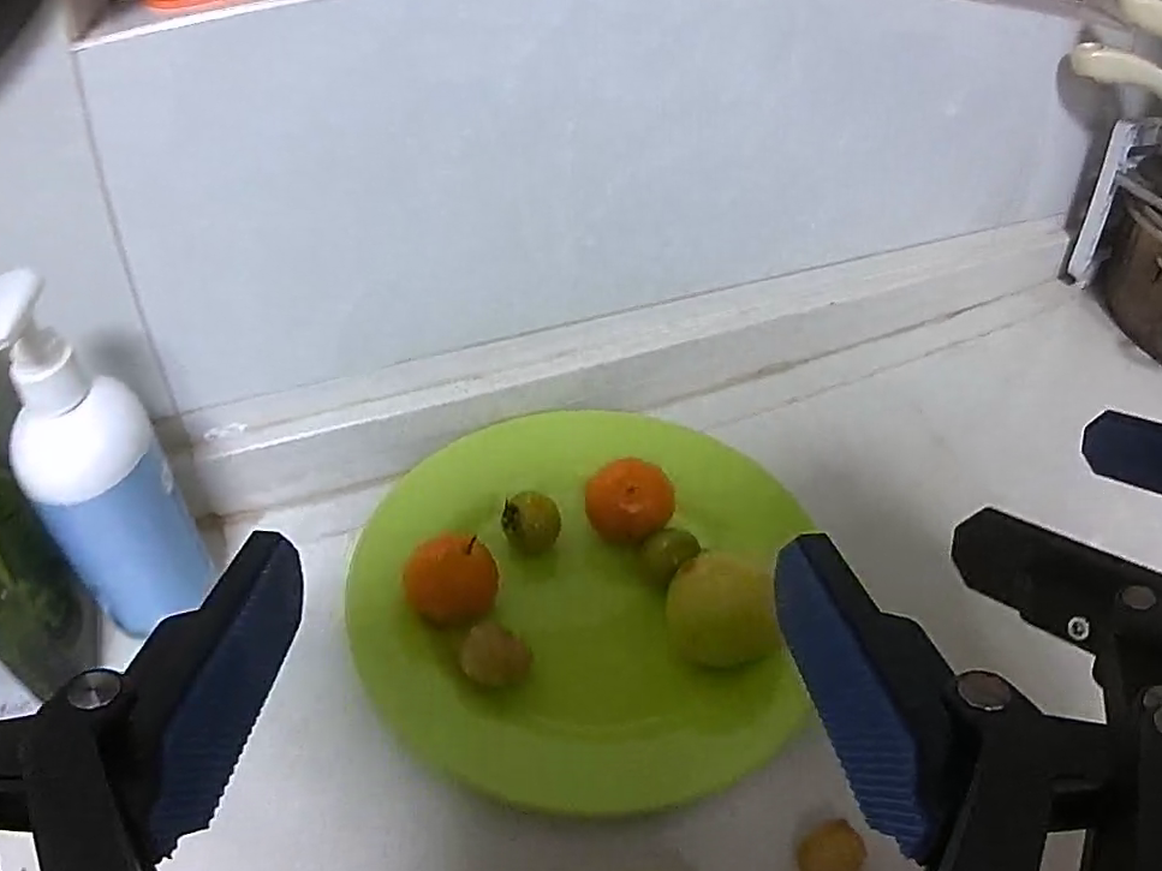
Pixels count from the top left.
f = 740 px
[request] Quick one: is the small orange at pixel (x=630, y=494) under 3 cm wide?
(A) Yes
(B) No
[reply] (B)
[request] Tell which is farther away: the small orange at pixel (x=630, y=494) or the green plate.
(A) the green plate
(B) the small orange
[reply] (B)
